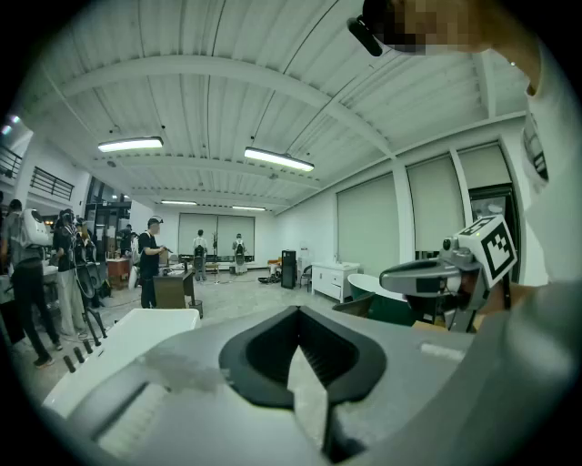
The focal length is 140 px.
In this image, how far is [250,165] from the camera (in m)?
2.558

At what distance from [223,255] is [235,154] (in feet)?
14.074

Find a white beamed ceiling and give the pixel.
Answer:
(228, 83)

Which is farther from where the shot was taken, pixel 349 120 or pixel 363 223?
pixel 363 223

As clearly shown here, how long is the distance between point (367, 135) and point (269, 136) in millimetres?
1425

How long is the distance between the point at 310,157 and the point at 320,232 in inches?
77.33

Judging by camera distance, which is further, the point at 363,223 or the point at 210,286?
the point at 210,286

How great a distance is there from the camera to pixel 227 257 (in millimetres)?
5365

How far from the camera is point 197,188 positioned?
11.560 feet

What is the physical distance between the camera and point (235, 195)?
414.7cm

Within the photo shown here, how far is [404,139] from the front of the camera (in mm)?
1519

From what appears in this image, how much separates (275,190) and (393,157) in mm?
3176

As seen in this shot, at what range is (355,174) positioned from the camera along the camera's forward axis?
268.8 centimetres

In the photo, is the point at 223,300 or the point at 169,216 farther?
the point at 169,216

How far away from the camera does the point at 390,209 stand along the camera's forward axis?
2.123m

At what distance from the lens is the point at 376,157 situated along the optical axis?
2018mm

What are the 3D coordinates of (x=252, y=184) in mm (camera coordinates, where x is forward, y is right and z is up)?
(3574, -1167, 1429)

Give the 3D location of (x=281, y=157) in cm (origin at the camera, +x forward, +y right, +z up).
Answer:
(189.9, -19.6, 117.7)
